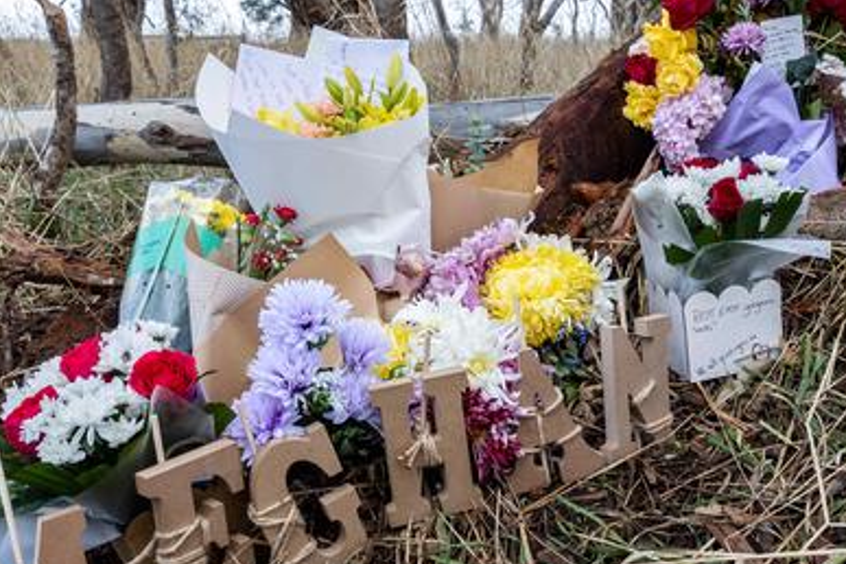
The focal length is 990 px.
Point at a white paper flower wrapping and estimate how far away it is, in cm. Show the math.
Pixel: (324, 167)
Opposite edges: (208, 57), (429, 248)
Apparent span = √((429 − 208)² + (248 − 57)²) = 292 px
True span ≈ 43.9 cm
Depth = focal length × true span / apparent span = 990 × 43.9 / 292 = 148.8 cm
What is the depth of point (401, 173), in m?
1.487
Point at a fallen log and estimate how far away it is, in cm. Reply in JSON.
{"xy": [103, 130], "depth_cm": 282.2}
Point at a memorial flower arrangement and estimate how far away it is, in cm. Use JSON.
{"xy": [79, 416], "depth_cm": 111.6}
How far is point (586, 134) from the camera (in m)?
2.007
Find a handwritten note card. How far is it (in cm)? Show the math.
Pixel: (733, 329)
Opposite edges: (689, 359), (781, 291)
Apparent span = √((781 − 689)² + (359 − 291)²) = 114 px
True span ≈ 17.3 cm
Depth = focal length × true span / apparent span = 990 × 17.3 / 114 = 150.2 cm
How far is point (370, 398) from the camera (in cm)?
119.8
